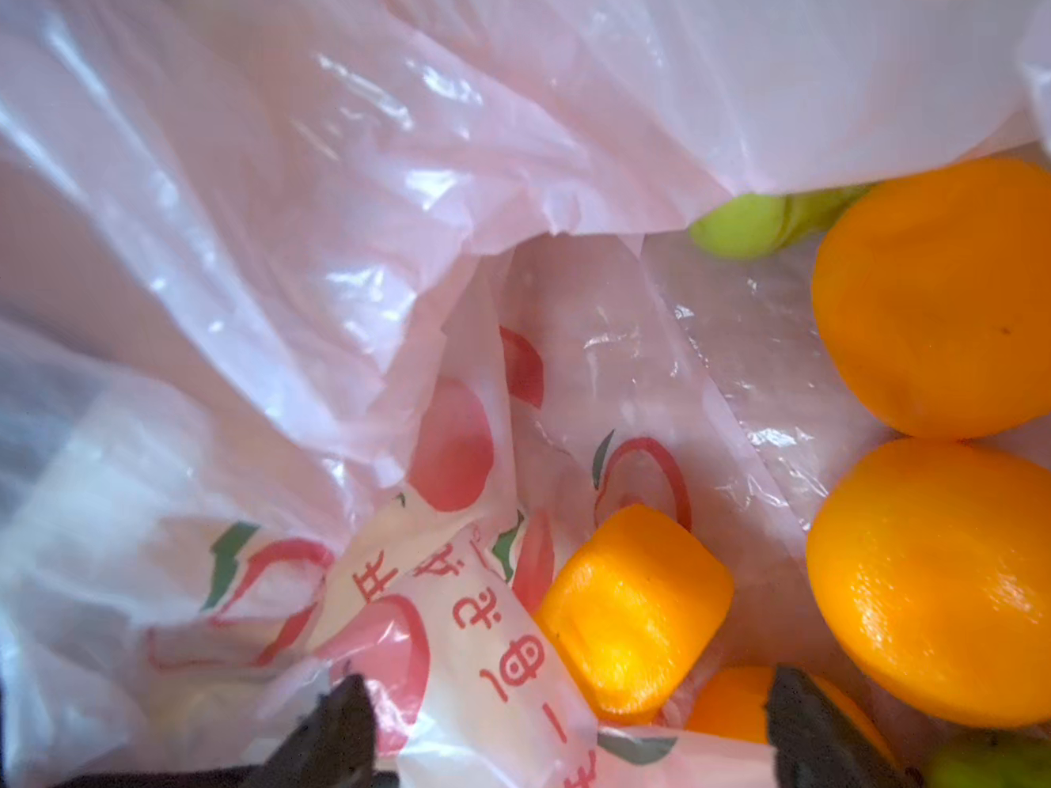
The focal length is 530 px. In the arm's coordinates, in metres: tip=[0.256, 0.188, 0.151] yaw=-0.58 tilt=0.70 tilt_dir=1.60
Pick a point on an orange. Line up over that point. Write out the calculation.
Orange: pixel (959, 584)
Spot straight below the gripper: (696, 592)
Gap right in the image ≈ 0.070 m
Gap up in the image ≈ 0.011 m
Image right, in the arm's axes = (cos(yaw), sin(yaw)) = (cos(-0.58), sin(-0.58)) = (0.836, -0.548)
Image up, in the arm's axes = (-sin(yaw), cos(yaw)) = (0.548, 0.836)
Move = gap right * image right + gap up * image up = 0.070 * (0.836, -0.548) + 0.011 * (0.548, 0.836) = (0.065, -0.029) m
New position = tip + move = (0.256, 0.188) + (0.065, -0.029) = (0.321, 0.159) m
Length of the move = sqrt(0.065^2 + (-0.029)^2) = 0.071 m
Lined up before the move (within 0.02 m)? 0.071 >= 0.02, so no
